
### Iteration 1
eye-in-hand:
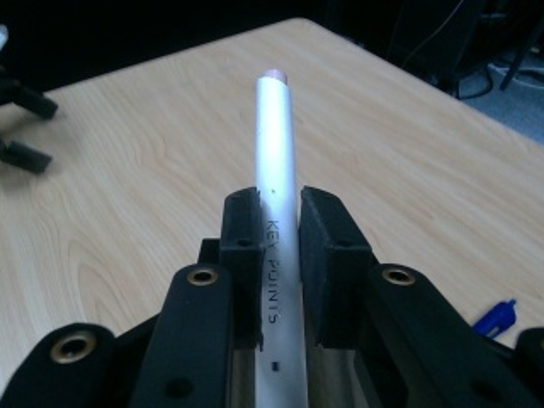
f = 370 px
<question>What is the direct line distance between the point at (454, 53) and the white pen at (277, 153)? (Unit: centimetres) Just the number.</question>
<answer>156.9</answer>
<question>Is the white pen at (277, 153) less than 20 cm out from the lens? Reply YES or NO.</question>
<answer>YES</answer>
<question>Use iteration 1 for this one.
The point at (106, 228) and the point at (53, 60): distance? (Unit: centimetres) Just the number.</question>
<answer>48.9</answer>

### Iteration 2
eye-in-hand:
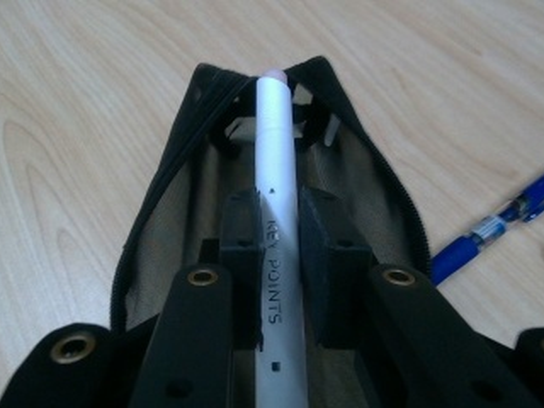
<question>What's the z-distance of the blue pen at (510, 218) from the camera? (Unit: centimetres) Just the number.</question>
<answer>19.7</answer>
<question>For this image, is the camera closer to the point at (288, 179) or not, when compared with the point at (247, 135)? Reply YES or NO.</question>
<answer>YES</answer>
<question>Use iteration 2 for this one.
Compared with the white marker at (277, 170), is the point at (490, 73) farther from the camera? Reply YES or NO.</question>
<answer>YES</answer>
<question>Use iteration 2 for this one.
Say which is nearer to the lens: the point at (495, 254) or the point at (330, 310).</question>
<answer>point at (330, 310)</answer>
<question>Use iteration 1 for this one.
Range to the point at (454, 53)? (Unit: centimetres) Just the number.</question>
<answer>142.9</answer>
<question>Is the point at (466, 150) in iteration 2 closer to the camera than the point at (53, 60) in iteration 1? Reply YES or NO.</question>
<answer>YES</answer>
